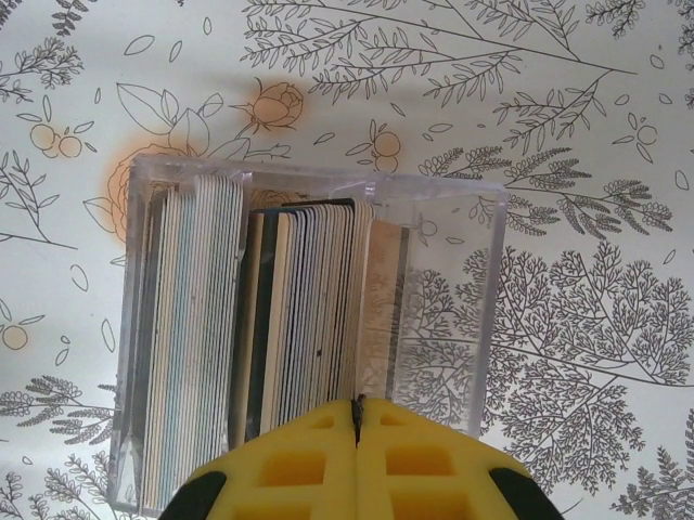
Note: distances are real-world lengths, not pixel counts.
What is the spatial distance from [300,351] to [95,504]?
0.132 meters

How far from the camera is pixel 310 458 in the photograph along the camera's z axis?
70 millimetres

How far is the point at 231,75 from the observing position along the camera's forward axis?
16.0cm

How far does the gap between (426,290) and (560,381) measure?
2.71 inches

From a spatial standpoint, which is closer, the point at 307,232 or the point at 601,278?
the point at 307,232

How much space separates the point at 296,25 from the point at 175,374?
13.2cm

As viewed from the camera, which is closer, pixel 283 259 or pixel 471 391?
pixel 283 259

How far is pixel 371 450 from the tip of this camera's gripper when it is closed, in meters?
0.026

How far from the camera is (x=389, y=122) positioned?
165 millimetres

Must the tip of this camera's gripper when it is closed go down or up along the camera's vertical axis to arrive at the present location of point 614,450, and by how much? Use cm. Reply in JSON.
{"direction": "down", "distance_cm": 4.6}

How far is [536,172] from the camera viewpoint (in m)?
0.169

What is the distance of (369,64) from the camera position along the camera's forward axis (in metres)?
0.163

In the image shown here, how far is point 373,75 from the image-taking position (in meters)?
0.163

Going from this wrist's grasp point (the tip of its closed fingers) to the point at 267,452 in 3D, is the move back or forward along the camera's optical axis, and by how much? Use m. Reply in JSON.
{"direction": "back", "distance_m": 0.025}

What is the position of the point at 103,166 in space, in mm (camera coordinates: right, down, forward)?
(-94, -35, 159)

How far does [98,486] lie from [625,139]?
0.254 metres

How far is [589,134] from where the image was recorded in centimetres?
17.0

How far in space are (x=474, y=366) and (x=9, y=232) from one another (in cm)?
18.8

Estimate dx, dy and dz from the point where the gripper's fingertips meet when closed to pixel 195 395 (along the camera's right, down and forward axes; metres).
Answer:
(-0.041, 0.000, 0.016)

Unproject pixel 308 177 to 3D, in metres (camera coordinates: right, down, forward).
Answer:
(-0.016, -0.032, 0.164)

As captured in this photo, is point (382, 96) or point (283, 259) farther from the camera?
point (382, 96)

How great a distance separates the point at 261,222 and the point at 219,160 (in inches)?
2.79

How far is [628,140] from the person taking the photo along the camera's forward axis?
0.560 feet

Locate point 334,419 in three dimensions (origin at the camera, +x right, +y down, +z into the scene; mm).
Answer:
(-3, 30, 80)

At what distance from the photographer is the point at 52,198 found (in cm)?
15.9
